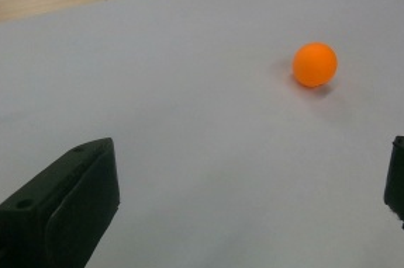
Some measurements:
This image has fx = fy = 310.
Is the orange ball at (316, 63) more than 2 in in width? no
